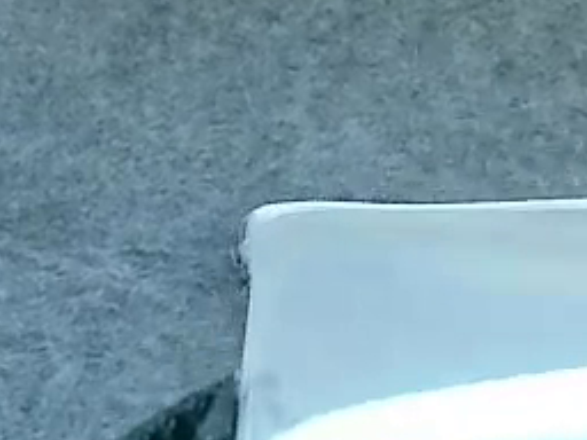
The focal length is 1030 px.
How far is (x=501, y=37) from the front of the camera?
30.9 centimetres

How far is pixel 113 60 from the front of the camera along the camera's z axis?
0.989 ft

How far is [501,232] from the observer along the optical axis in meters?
0.28

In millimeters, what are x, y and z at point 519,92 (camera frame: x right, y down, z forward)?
(65, -37, 304)

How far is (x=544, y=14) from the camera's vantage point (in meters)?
0.31

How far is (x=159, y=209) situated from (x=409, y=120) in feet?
0.25

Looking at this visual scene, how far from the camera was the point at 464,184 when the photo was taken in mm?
293

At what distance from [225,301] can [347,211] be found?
0.137 ft

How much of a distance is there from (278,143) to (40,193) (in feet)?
0.22

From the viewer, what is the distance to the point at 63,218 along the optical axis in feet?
0.94

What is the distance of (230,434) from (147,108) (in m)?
0.18

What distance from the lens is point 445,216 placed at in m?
0.29

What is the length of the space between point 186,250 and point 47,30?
0.08 meters

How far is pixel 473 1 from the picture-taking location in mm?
312

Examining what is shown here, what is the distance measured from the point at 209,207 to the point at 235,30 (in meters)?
0.06

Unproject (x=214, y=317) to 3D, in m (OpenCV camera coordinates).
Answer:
(-0.021, 0.026, 0.279)

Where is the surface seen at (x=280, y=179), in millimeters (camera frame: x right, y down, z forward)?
(-4, -11, 293)

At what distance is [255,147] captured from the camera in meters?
0.29
